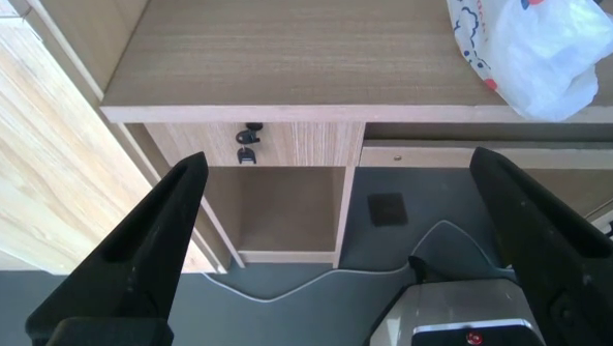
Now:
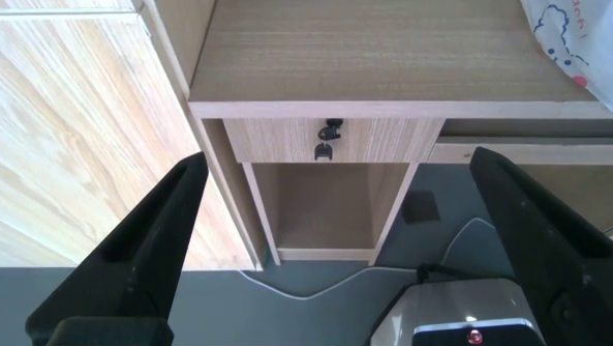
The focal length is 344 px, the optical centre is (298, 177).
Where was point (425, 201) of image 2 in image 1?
[394, 204]
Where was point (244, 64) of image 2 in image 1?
[161, 68]
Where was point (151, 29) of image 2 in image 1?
[43, 33]
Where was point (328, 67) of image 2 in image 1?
[244, 71]
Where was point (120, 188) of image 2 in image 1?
[56, 191]
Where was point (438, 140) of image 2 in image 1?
[364, 143]
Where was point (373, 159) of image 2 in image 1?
[304, 162]
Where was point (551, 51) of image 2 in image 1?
[466, 53]
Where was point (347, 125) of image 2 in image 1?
[268, 129]
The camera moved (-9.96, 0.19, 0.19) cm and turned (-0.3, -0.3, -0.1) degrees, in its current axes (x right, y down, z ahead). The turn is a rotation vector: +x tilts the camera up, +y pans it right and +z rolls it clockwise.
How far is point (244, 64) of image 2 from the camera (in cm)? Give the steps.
In image 1: (161, 68)
Lens distortion: small
Without the rotation = (161, 68) rotated by (0.3, 0.3, 0.1) degrees = (163, 66)
Parallax in x = 163 - 244 = -81 px
Pixels from centre = 163 - 298 = -135 px
Depth = (focal length × move right - pixels from centre × move ahead) / parallax = (344 × (-9.96) - (-135) × 0.19) / (-81) = (-3426.24 - (-25.65)) / (-81) = -3400.59 / (-81) = 42.0 cm
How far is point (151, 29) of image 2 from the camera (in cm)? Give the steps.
In image 1: (43, 33)
Lens distortion: small
Without the rotation = (43, 33) rotated by (0.3, 0.3, 0.1) degrees = (45, 31)
Parallax in x = 45 - 151 = -106 px
Pixels from centre = 45 - 298 = -253 px
Depth = (focal length × move right - pixels from centre × move ahead) / parallax = (344 × (-9.96) - (-253) × 0.19) / (-106) = (-3426.24 - (-48.07)) / (-106) = -3378.17 / (-106) = 31.9 cm
